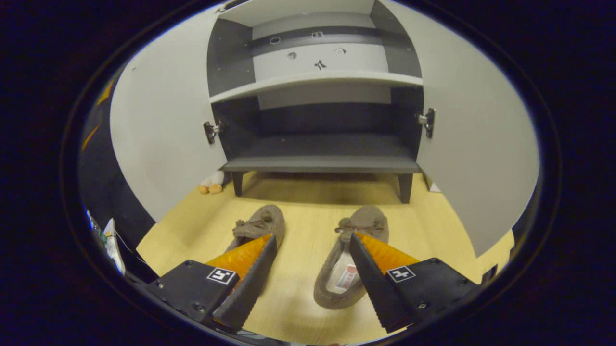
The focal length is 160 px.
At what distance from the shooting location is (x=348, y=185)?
1.389 feet

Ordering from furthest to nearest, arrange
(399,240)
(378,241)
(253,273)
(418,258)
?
(399,240), (418,258), (378,241), (253,273)

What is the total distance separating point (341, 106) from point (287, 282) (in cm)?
55.7

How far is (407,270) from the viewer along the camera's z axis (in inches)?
2.39

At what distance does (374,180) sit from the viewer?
16.83 inches

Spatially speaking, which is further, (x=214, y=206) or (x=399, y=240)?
(x=214, y=206)

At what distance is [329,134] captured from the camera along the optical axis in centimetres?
49.1

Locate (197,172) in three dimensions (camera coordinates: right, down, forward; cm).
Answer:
(-24.1, -1.2, 26.6)

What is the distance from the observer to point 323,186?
0.432m

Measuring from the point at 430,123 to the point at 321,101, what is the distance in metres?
0.377

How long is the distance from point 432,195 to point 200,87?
674 millimetres

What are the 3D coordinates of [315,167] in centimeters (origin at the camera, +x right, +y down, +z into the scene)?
(1.2, -2.1, 30.0)

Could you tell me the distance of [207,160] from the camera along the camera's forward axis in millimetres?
294

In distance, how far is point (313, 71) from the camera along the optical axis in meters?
0.404

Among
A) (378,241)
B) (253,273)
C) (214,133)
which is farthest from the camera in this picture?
(214,133)

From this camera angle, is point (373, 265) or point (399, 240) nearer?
point (373, 265)

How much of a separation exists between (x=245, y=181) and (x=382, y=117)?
1.751ft

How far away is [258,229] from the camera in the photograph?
22.0cm

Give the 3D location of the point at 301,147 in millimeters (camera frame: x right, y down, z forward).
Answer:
(-21, -90, 401)

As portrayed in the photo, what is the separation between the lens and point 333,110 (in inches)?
18.65

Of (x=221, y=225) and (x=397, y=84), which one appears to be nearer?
(x=397, y=84)

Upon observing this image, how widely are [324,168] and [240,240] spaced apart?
213 mm

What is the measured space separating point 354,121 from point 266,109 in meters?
0.328
